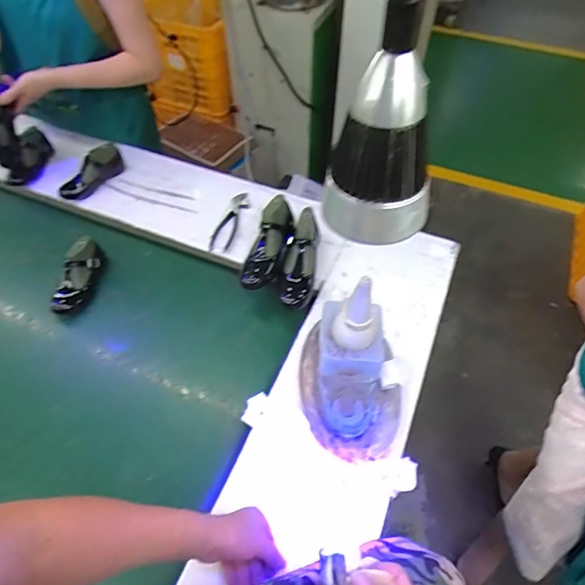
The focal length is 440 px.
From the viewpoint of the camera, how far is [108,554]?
1.556 ft

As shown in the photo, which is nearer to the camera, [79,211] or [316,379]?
[316,379]

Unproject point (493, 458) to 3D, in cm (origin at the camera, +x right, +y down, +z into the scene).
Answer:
(65.0, 53.7, 142.0)

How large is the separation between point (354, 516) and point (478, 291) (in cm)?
152.2

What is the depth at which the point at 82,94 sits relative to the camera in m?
1.183

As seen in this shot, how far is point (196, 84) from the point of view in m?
2.018

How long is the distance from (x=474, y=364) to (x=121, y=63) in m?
1.585

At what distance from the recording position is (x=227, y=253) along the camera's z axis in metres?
1.019

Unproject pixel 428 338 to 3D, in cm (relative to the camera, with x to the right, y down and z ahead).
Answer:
(26.7, 9.1, 86.1)

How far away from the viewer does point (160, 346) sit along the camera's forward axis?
3.277ft

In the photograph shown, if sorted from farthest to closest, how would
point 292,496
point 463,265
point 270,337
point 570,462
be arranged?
point 463,265
point 270,337
point 570,462
point 292,496

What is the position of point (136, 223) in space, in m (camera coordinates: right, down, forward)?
(-0.391, -0.175, 1.100)

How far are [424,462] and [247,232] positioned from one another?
1.012m

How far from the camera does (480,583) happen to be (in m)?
1.197

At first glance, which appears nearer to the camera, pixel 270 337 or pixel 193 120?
pixel 270 337

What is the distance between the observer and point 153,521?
1.689 feet

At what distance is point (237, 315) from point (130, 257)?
0.335 metres

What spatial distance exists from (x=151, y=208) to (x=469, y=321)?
140.9 centimetres

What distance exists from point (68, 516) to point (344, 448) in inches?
16.39

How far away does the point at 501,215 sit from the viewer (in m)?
2.170

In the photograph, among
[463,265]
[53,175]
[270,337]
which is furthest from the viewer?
[463,265]

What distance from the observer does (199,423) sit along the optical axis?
844 millimetres

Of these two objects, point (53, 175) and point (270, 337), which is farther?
point (53, 175)
